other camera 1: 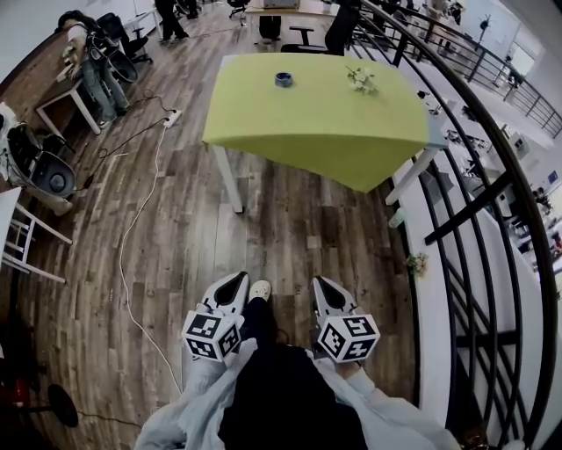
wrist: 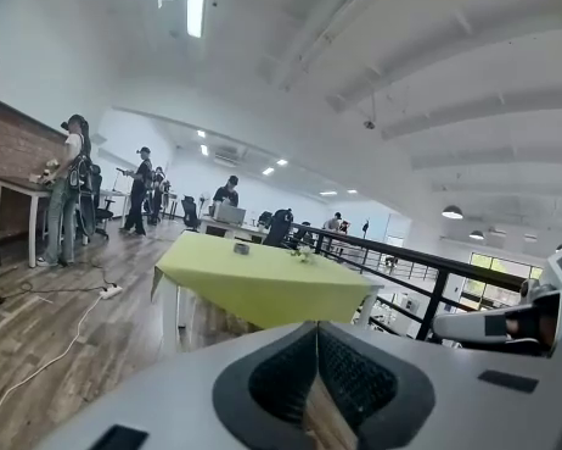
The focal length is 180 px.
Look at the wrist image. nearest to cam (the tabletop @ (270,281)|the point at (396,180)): tabletop @ (270,281)
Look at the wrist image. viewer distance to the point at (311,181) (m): 6.5
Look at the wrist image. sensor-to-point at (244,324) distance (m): 1.5
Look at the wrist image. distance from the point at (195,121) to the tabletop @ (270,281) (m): 3.1
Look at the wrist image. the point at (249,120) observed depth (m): 3.0
